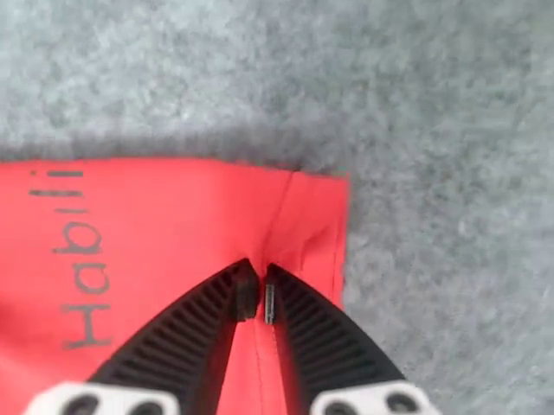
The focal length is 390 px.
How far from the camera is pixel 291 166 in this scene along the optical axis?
12.3cm

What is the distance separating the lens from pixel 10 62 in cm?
11.5

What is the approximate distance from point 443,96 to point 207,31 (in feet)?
0.231

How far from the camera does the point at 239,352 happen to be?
138mm

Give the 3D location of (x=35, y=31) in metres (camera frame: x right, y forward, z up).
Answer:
(-0.072, 0.112, 0.051)

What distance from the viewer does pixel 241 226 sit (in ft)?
0.408

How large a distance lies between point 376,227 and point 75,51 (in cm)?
10.6

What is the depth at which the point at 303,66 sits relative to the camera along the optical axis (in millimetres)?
113

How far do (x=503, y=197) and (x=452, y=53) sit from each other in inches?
1.90

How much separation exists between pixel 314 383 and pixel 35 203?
10.2cm

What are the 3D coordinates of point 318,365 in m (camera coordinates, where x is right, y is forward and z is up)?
(0.007, 0.088, -0.035)

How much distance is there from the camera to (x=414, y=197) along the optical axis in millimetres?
125

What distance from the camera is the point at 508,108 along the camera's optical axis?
0.378ft

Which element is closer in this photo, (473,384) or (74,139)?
(74,139)

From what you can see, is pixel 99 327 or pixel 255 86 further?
pixel 99 327

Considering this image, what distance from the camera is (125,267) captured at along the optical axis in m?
0.133

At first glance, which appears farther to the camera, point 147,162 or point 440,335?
point 440,335

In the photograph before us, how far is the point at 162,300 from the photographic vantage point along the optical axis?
138mm

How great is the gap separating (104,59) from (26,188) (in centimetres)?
4.8

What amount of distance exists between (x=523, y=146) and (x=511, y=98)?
0.016 m

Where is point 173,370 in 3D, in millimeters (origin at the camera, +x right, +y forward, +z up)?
(-24, 84, -35)
